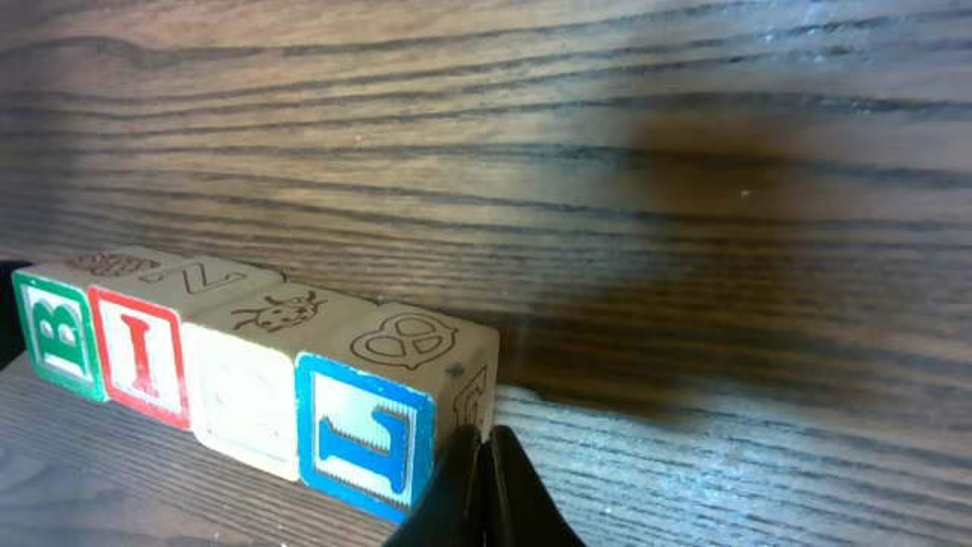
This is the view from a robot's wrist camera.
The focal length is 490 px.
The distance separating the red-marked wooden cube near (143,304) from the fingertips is 8 cm.
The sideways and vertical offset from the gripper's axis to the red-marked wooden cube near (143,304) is 7 cm left and 2 cm up.
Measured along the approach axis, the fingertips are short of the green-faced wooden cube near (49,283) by 3 cm.
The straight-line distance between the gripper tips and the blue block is 2 cm.
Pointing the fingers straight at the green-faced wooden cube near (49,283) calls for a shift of 10 cm left and 2 cm up.
